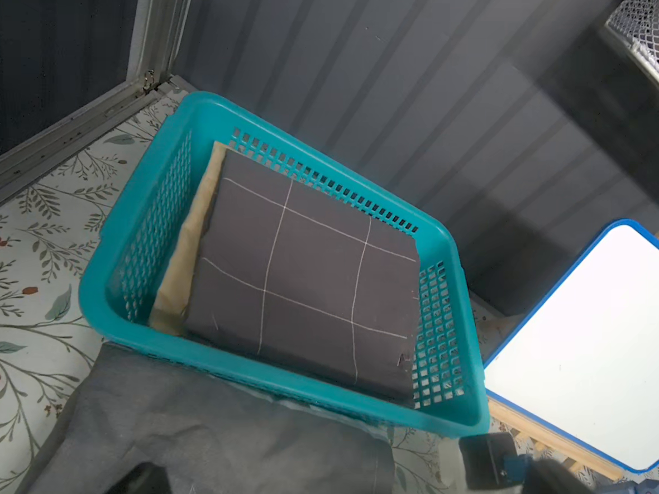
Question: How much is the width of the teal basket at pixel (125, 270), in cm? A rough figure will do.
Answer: 35

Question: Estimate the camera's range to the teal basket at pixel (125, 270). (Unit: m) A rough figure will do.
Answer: 0.26

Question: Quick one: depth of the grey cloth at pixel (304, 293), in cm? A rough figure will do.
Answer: 37

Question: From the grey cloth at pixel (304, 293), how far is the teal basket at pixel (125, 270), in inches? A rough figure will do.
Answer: 6

